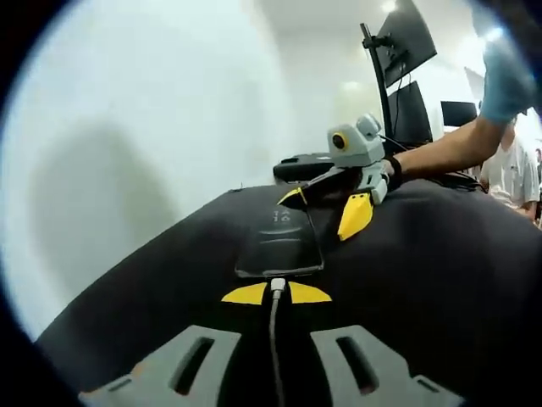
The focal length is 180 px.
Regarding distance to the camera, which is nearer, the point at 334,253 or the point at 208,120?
the point at 334,253

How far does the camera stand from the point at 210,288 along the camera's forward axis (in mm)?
130

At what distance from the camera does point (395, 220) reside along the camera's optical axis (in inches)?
7.65

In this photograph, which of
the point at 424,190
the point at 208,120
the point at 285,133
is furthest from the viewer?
the point at 285,133

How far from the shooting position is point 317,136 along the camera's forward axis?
6.304ft

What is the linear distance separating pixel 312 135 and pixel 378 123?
1.869m

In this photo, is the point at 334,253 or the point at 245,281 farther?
the point at 334,253

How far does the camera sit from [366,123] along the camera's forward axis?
0.204m

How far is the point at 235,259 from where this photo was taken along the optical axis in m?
0.168

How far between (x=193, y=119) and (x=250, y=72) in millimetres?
545

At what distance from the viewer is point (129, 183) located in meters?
0.195

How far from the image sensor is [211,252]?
18.5 centimetres

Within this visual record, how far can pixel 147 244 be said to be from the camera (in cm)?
21.7

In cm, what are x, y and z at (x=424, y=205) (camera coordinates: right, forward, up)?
(24.5, 21.6, -0.2)

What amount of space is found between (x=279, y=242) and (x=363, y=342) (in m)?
0.135

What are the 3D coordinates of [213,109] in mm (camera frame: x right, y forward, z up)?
(-163, 415, 254)

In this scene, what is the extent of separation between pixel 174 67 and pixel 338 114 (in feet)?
6.396
